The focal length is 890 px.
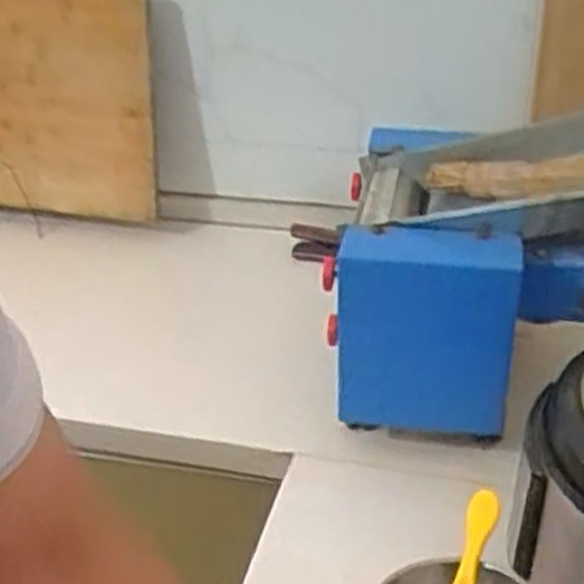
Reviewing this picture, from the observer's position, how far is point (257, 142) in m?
1.408

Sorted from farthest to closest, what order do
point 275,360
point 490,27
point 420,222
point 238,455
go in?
1. point 275,360
2. point 490,27
3. point 238,455
4. point 420,222

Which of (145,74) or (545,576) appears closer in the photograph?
(545,576)

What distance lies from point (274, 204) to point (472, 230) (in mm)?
559

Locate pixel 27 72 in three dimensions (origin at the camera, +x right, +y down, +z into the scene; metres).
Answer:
(-0.403, -0.335, 1.363)

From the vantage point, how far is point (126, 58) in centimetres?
130.7

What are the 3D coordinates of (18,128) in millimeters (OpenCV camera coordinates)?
(-436, -260, 1422)

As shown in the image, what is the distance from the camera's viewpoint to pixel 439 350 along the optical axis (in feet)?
3.134

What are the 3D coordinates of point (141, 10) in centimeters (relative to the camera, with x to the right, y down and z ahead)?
(-21.4, -39.9, 127.6)

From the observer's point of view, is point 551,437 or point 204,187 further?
point 204,187

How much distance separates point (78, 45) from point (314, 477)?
72.2cm

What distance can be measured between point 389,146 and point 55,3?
538mm

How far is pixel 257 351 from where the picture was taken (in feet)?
4.523

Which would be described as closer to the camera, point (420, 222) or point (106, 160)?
point (420, 222)

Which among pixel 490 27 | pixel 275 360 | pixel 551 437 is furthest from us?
pixel 275 360

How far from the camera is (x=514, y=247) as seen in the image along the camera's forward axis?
90.9 centimetres

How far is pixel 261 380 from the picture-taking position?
4.510ft

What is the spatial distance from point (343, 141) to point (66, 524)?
0.986 metres

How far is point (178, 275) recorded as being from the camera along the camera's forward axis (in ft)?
4.790

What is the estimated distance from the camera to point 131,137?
139.8cm

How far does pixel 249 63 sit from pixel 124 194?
0.309 metres

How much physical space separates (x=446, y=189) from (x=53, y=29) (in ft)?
2.066

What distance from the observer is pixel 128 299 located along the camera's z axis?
144.2 cm
